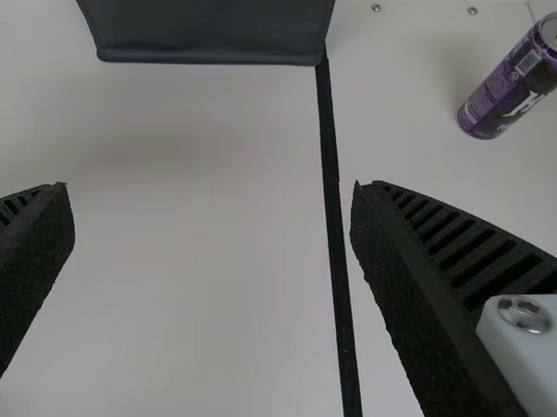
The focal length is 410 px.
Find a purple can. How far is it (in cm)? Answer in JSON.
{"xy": [536, 66], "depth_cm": 38.2}
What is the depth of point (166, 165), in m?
0.47
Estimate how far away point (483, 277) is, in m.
0.07
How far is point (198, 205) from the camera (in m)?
0.46
